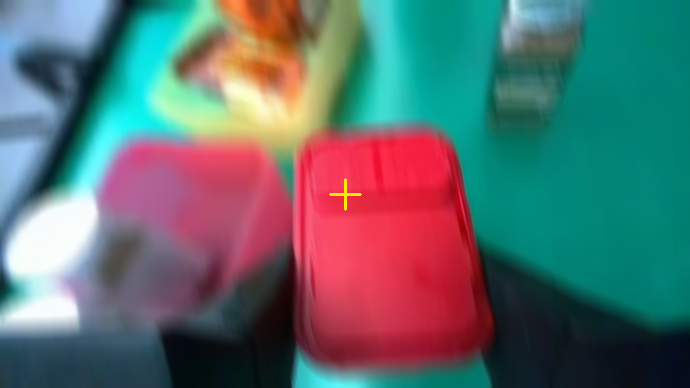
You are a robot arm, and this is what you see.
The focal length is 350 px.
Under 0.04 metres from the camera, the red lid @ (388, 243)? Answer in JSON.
{"result": false}
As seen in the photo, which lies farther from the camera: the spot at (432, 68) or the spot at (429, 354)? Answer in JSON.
{"result": "spot at (432, 68)"}
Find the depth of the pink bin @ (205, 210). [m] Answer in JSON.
{"result_m": 0.291}
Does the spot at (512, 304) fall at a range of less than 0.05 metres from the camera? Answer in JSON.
{"result": false}
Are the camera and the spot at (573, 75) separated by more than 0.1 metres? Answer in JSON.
{"result": true}
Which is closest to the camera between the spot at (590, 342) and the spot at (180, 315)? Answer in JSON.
{"result": "spot at (590, 342)"}
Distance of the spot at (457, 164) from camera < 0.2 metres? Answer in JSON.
{"result": true}
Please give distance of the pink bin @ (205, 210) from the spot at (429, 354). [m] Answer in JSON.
{"result_m": 0.256}
